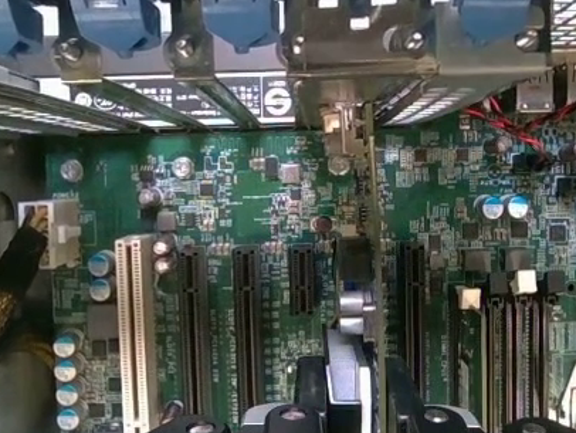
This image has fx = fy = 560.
Query: The point at (207, 408) vs the point at (17, 251): is the first one nearer the camera? (yes/no)
Result: no
Query: What is the depth value of the motherboard at (268, 210)? Use a full sentence.
Result: The distance from the camera to the motherboard at (268, 210) comes out to 21.0 cm.
Query: Is the camera closer to the point at (521, 179) than to the point at (416, 420)? (yes/no)
Result: no
Query: whats closer to the camera the point at (376, 56) or the point at (7, 230)
Use a full sentence.
Result: The point at (376, 56) and the point at (7, 230) differ in depth, and the closer of them is the point at (376, 56).
Query: Range to the point at (36, 154)? Use a full sentence.
Result: The camera depth at the point at (36, 154) is 21.9 cm.
